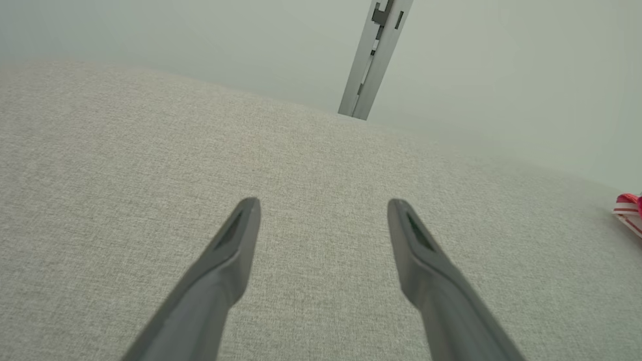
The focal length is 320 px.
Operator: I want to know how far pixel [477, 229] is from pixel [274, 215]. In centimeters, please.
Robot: 19.1 cm
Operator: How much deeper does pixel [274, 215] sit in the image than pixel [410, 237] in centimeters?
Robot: 15.8 cm
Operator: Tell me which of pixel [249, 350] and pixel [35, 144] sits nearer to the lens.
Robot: Pixel [249, 350]
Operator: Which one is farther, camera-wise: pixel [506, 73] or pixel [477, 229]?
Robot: Pixel [506, 73]
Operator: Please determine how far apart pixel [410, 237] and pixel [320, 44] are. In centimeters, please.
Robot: 67.5 cm
